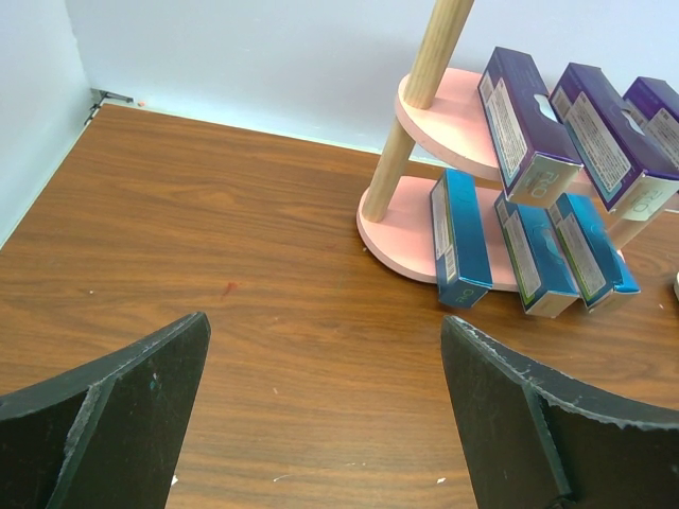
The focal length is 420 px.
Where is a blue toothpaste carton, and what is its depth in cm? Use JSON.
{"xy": [463, 265], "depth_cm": 44.4}
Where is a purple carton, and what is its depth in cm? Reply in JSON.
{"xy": [632, 175], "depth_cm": 33.4}
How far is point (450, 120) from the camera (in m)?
0.397
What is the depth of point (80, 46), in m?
0.575
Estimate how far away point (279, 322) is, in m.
0.440
